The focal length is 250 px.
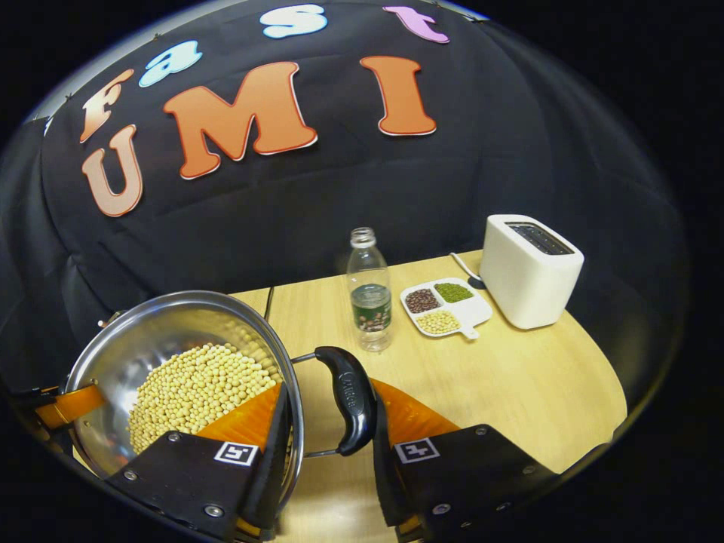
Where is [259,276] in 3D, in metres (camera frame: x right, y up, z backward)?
(-0.294, -0.015, -0.654)

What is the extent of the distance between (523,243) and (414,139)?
15.81 inches

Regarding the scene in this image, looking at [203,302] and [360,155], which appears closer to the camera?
[203,302]

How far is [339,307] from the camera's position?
19.75 inches

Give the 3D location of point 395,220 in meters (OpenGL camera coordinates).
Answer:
(0.094, 0.156, -0.641)

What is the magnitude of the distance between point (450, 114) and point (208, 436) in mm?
784

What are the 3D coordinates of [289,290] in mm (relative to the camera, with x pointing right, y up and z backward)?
(-177, -54, -575)

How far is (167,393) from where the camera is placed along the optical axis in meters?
0.149

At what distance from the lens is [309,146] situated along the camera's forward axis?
48.6cm

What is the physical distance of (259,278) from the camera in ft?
2.158

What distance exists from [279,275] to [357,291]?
41.5 centimetres

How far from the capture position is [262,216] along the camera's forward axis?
1.832 feet

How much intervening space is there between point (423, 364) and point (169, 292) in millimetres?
793

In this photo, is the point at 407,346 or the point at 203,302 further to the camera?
the point at 407,346

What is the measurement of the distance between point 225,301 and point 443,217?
2.080 ft

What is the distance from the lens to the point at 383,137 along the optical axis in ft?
1.683

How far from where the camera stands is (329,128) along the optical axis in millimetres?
473

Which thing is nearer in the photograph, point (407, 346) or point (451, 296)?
point (407, 346)

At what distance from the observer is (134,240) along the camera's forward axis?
488 millimetres

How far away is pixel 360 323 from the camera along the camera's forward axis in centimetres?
35.4

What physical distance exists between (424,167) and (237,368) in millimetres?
636

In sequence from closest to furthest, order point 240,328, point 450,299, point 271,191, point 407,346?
point 240,328 → point 407,346 → point 450,299 → point 271,191

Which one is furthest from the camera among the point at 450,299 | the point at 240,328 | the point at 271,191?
the point at 271,191
